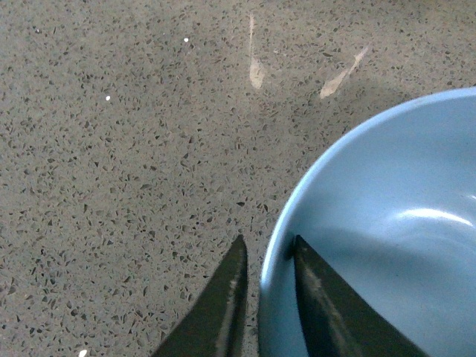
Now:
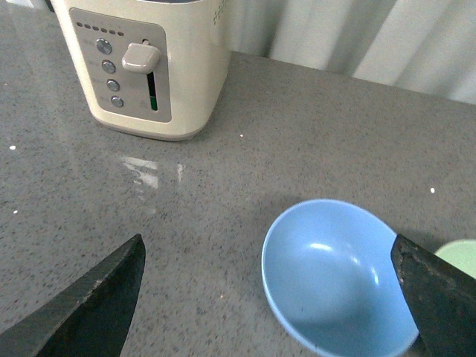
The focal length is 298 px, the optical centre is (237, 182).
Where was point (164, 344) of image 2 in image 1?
out of view
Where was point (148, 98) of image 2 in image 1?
out of view
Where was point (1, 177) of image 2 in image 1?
[81, 27]
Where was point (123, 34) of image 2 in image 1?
out of view
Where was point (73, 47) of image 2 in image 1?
out of view
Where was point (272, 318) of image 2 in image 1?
out of view
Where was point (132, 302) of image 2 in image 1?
on the gripper
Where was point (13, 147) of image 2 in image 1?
out of view
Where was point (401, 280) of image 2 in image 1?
on the gripper
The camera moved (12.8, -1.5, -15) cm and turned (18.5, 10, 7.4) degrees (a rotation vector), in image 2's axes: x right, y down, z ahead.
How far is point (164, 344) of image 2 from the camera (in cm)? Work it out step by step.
In image 1: out of view, so can't triangulate
Depth by eye ~ 23.7 cm
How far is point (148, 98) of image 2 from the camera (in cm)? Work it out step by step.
In image 1: out of view, so can't triangulate
Depth by eye ~ 31.0 cm
